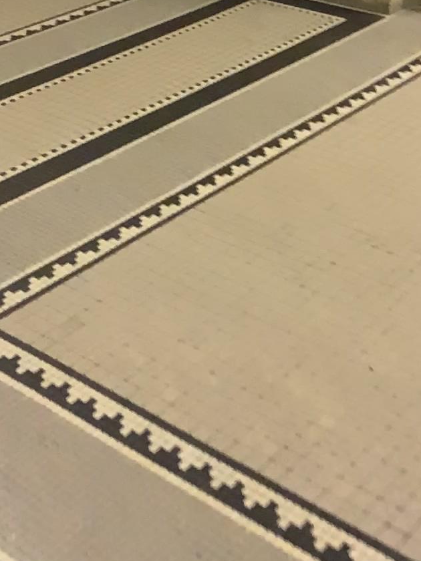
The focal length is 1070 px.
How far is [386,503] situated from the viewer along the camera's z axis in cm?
202

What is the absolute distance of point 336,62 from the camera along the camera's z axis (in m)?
3.88

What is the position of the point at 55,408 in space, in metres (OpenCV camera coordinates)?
(-0.32, 0.26, 2.30)

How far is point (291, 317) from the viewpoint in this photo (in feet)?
8.33

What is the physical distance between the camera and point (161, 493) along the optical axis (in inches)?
81.9

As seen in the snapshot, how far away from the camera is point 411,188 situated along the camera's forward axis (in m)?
3.04

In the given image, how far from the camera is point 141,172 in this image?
3.18 m

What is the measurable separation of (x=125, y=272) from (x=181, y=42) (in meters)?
1.66

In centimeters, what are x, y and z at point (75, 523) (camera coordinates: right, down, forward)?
(-24, 43, 202)

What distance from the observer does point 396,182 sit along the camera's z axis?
3.07m

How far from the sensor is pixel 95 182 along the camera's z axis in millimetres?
3136

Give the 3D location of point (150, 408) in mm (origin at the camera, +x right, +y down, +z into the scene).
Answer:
(-123, 262, 2292)

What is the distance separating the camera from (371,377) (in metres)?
2.34
